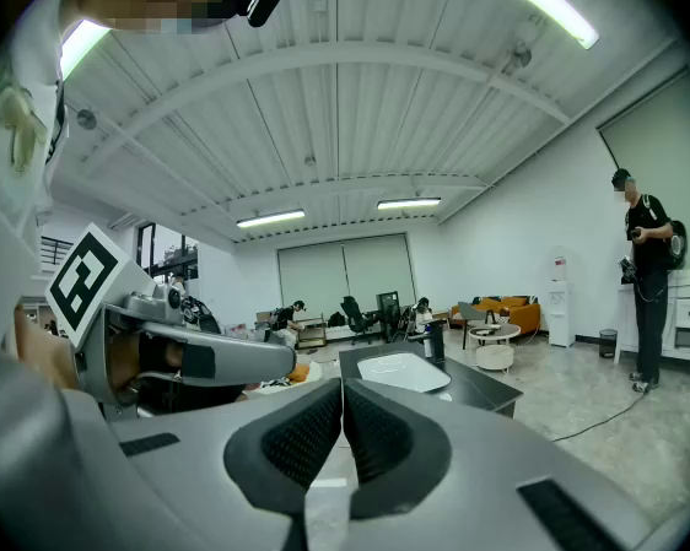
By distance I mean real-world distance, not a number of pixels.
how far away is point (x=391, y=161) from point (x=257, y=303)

450.0 cm

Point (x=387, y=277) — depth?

502.0 cm

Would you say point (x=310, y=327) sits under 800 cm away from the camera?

Yes

